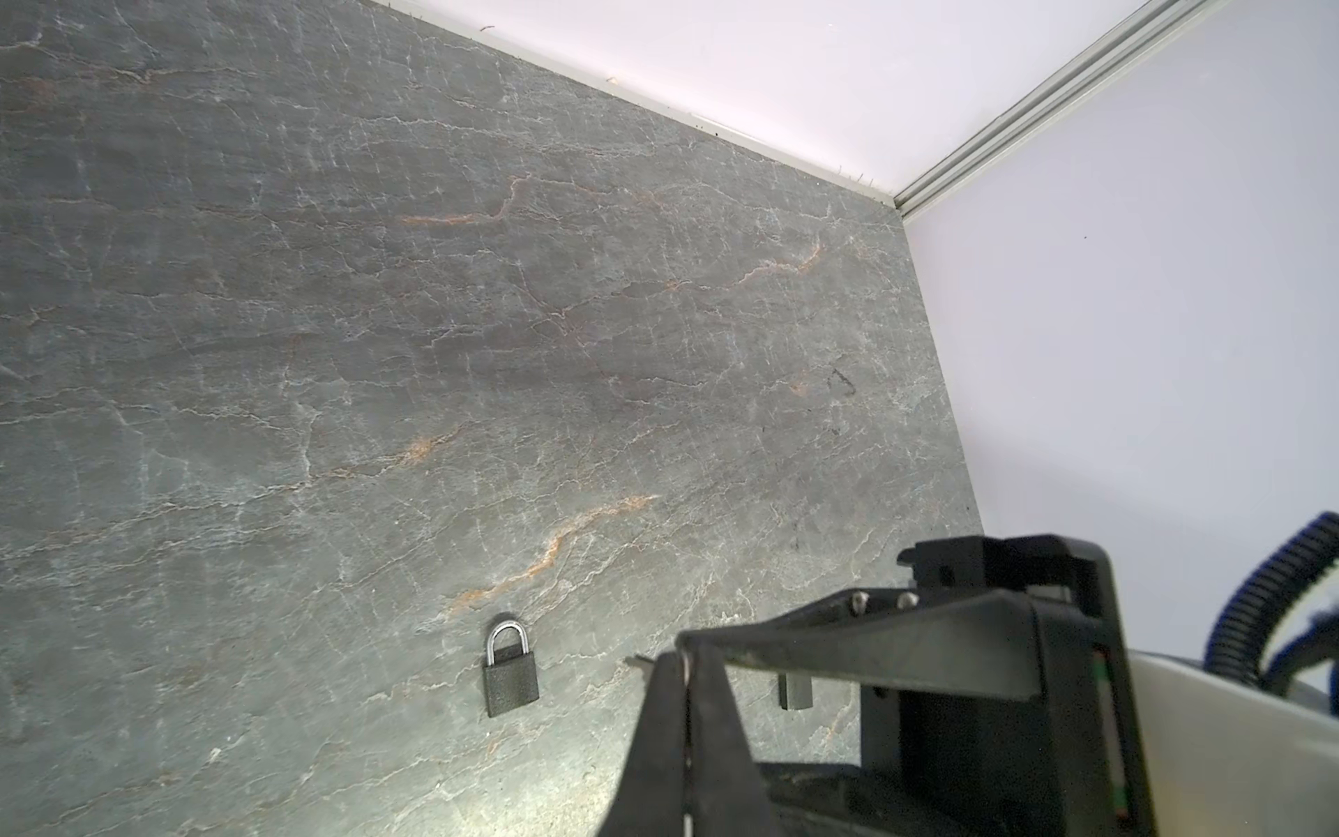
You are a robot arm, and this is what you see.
the silver shackle camera distance ... 31.7 centimeters.
the padlock est. width ... 3.2 centimeters.
the padlock depth value ... 30.6 centimeters.
